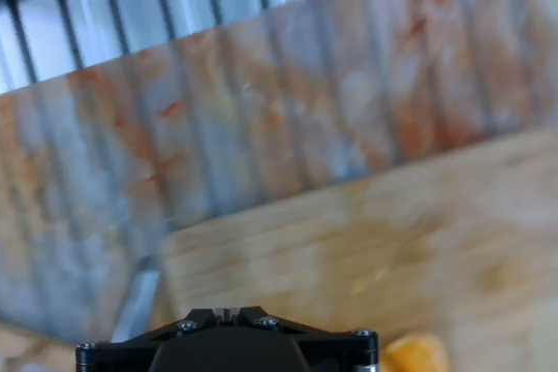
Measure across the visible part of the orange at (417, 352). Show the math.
Physical size ≈ 4.6 cm
Opposite edges: (386, 352), (445, 352)
Apparent size = 445 - 386 = 59 px
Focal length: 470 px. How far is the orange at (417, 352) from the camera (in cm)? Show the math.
Distance = focal length · physical size / apparent size = 470 · 4.6 / 59 = 36.6 cm
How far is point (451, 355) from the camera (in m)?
0.390
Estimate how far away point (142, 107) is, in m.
0.383
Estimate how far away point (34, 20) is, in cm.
37.8
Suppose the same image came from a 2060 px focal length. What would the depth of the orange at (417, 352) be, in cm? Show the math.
Distance = focal length · physical size / apparent size = 2060 · 4.6 / 59 = 160.6 cm
